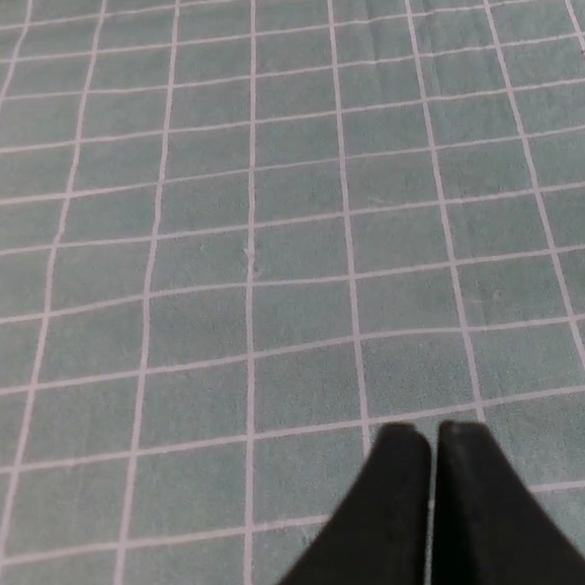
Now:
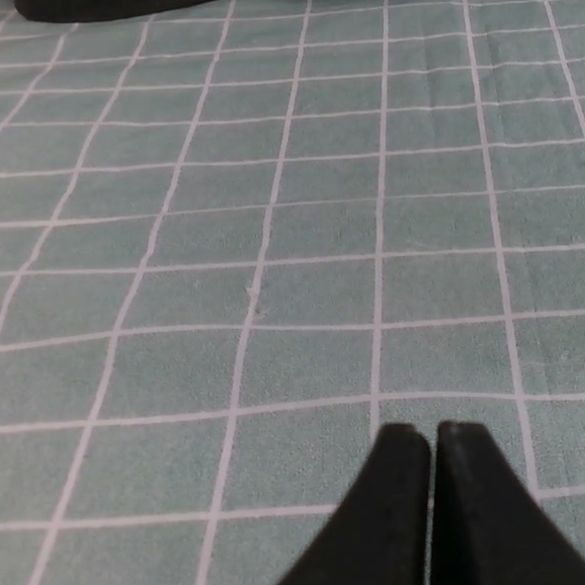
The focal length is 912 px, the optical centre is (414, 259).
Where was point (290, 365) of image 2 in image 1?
[289, 315]
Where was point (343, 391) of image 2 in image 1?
[332, 334]
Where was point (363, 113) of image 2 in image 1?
[318, 70]
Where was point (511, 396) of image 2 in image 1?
[458, 329]
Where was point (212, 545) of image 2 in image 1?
[252, 459]
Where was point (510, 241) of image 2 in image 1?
[450, 193]
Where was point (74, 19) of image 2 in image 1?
out of view
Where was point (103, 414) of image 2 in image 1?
[151, 364]
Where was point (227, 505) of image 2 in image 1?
[258, 428]
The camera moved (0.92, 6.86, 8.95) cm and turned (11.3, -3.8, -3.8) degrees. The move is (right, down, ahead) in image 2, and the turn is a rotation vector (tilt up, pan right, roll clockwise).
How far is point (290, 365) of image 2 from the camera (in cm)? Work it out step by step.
Same point in image 1: (289, 315)
Lens distortion: small
Corrected for the turn = (289, 315) rotated by (-11.3, 3.8, 3.8) degrees = (338, 492)
Parallax in y = 492 - 365 = 127 px
Pixels from centre = 492 - 259 = 233 px
Depth = (focal length * move down - pixels from centre * move ahead) / parallax = (912 * 6.86 - 233 * 8.95) / 127 = (6256.32 - 2085.35) / 127 = 4170.97 / 127 = 32.8 cm
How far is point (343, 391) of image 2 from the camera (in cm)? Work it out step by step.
Same point in image 1: (332, 334)
Lens distortion: small
Corrected for the turn = (332, 334) rotated by (-11.3, 3.8, 3.8) degrees = (380, 516)
Parallax in y = 516 - 391 = 125 px
Pixels from centre = 516 - 259 = 257 px
Depth = (focal length * move down - pixels from centre * move ahead) / parallax = (912 * 6.86 - 257 * 8.95) / 125 = (6256.32 - 2300.15) / 125 = 3956.17 / 125 = 31.6 cm
